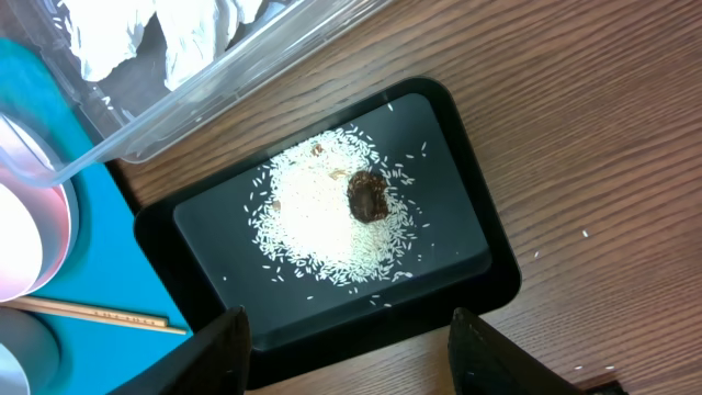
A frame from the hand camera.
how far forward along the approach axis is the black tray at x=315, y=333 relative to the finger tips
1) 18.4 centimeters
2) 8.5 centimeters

1)

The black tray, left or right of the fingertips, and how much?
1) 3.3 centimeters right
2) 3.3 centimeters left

2)

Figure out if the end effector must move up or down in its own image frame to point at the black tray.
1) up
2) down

2)

